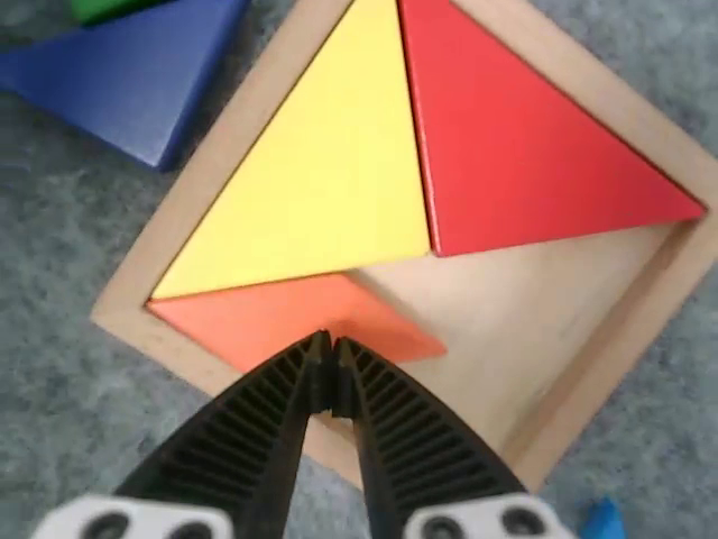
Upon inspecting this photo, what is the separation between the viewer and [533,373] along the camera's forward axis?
13.9 cm

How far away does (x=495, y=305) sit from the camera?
0.446 feet

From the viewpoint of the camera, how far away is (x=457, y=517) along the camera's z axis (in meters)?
0.07

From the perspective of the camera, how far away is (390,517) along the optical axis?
0.252 ft

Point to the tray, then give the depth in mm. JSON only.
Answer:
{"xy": [606, 349], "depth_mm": 132}

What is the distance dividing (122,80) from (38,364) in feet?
0.25

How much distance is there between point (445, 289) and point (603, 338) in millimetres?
43

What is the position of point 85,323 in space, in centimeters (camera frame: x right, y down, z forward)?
(-7.3, 1.4, 13.1)

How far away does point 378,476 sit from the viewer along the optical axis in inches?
3.31

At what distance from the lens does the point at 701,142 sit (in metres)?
0.14

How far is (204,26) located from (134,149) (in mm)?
32

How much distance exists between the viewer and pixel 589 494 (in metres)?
0.15

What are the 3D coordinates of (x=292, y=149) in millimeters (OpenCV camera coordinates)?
(-18, -28, 119)

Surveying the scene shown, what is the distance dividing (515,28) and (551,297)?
6.8cm

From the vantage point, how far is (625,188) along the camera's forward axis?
0.12m
